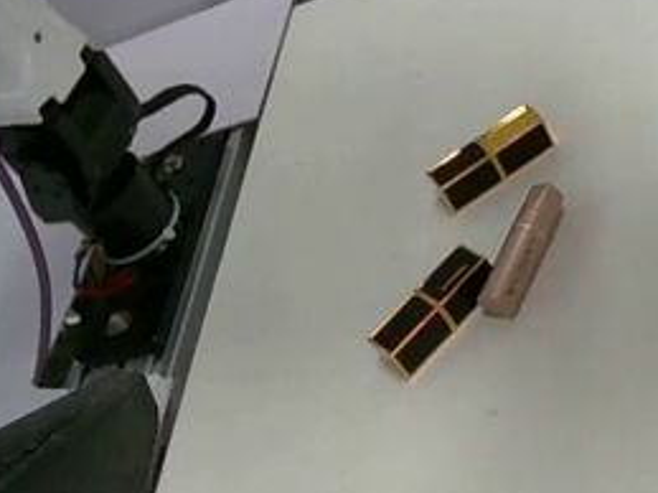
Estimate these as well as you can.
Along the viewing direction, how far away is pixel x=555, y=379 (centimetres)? 47.7
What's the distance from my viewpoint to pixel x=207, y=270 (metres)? 0.679
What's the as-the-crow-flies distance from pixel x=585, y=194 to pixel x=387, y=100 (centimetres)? 20.3
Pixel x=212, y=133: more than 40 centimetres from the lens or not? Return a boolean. true
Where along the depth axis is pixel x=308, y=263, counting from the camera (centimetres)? 63.2
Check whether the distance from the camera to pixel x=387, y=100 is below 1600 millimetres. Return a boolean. true
